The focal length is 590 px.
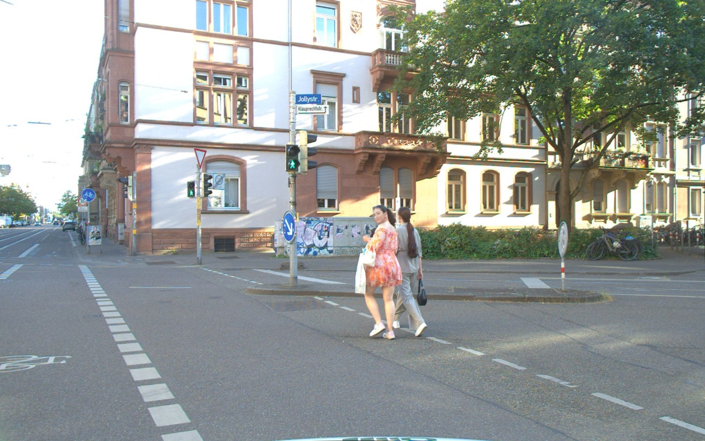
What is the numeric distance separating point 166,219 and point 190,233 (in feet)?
4.06

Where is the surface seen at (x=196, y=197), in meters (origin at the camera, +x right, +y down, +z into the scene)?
(-6.00, -0.67, 22.01)

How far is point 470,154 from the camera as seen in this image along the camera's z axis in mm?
33900

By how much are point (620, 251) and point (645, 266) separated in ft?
7.09

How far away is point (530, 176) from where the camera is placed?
35.9m

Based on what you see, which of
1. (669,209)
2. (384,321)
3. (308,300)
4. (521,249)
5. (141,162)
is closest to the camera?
(384,321)

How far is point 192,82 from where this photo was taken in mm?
27045

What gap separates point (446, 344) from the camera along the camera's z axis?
7462 millimetres

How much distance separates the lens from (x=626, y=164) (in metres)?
37.8

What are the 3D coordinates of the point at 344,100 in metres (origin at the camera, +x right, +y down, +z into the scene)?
(-0.71, -5.66, 30.29)

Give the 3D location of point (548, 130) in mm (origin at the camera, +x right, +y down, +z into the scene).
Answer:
(10246, -4463, 32024)

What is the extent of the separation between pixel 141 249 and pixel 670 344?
74.6 ft

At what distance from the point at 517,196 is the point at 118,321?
3041cm

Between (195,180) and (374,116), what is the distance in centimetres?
979

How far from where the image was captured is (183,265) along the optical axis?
2156 cm

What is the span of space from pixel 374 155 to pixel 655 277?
53.0 feet

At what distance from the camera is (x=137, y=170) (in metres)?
26.0

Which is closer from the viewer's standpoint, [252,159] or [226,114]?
[252,159]

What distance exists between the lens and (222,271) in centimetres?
1926

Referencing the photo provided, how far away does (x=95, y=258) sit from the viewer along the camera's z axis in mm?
25181

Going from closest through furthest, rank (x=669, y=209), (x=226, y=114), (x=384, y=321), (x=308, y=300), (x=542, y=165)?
(x=384, y=321)
(x=308, y=300)
(x=226, y=114)
(x=542, y=165)
(x=669, y=209)

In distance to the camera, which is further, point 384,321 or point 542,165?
point 542,165

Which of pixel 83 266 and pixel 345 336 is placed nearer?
pixel 345 336
